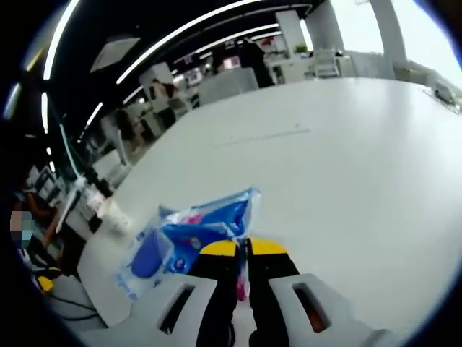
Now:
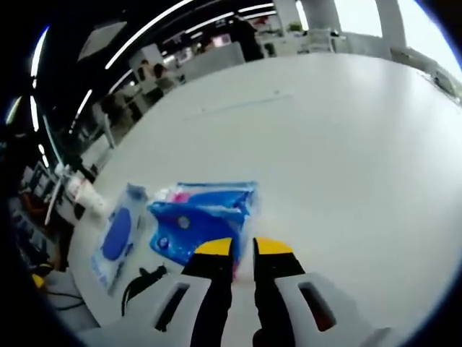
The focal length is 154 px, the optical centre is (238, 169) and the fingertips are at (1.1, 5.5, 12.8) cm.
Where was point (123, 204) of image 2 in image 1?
[154, 226]
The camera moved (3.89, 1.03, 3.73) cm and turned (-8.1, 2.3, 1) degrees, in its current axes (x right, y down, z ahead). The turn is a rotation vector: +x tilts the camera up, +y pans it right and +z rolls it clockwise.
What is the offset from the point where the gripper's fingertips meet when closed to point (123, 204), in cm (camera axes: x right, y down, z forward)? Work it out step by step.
Match in image 1: (154, 226)
Lens distortion: too large to triangulate
Depth ≈ 23.3 cm
Right of the camera ≈ -22.7 cm
Down from the camera ≈ 6.9 cm
From the fingertips = (right, down, depth) - fingertips = (-22.7, 6.9, 23.3) - (1.1, 5.5, 12.8) = (-23.8, 1.4, 10.5) cm
Would closing now pinch that exact spot? no
